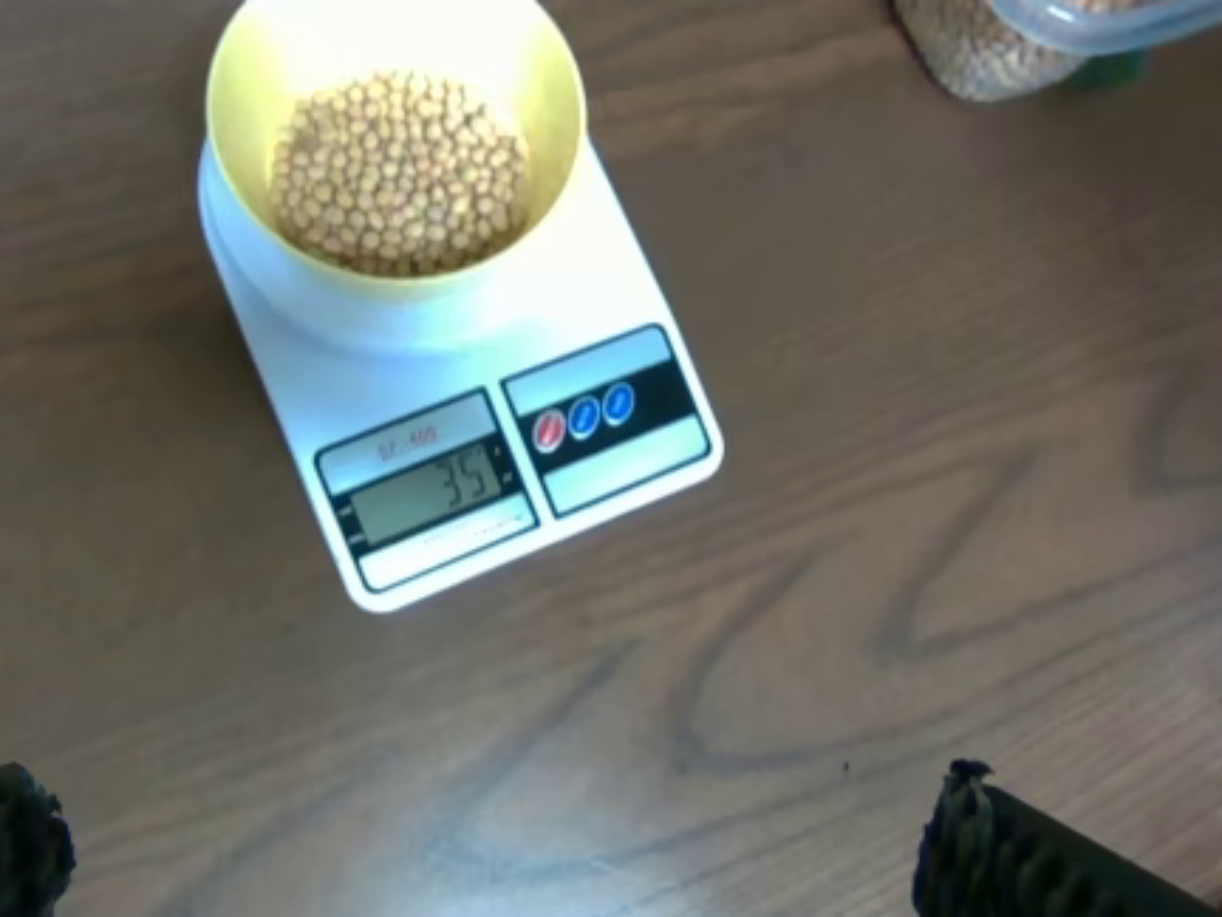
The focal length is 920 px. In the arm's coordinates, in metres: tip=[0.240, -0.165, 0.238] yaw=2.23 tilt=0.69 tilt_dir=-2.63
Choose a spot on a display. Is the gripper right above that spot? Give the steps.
Display: at (454, 482)
Going straight down, the gripper lands at: (419, 750)
Offset right in the image ≈ 0.009 m
Offset up in the image ≈ 0.095 m
Image right, in the arm's axes = (cos(yaw), sin(yaw)) = (cos(2.23), sin(2.23)) = (-0.612, 0.790)
Image up, in the arm's axes = (-sin(yaw), cos(yaw)) = (-0.790, -0.612)
Move = offset right × image right + offset up × image up = 0.009 × (-0.612, 0.790) + 0.095 × (-0.790, -0.612) = (-0.081, -0.051) m
New position = tip + move = (0.240, -0.165) + (-0.081, -0.051) = (0.159, -0.216) m
Distance to move = √((-0.081)² + (-0.051)²) = 0.096 m
Lined up (within 0.02 m)? 0.096 ≥ 0.02, so no
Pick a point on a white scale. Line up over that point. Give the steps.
White scale: at (499, 414)
Going straight down, the gripper lands at: (419, 750)
Offset right in the image ≈ 0.025 m
Offset up in the image ≈ 0.121 m
Image right, in the arm's axes = (cos(yaw), sin(yaw)) = (cos(2.23), sin(2.23)) = (-0.612, 0.790)
Image up, in the arm's axes = (-sin(yaw), cos(yaw)) = (-0.790, -0.612)
Move = offset right × image right + offset up × image up = 0.025 × (-0.612, 0.790) + 0.121 × (-0.790, -0.612) = (-0.111, -0.054) m
New position = tip + move = (0.240, -0.165) + (-0.111, -0.054) = (0.129, -0.219) m
Distance to move = √((-0.111)² + (-0.054)²) = 0.123 m
Lined up before the move (within 0.02 m)? 0.123 ≥ 0.02, so no
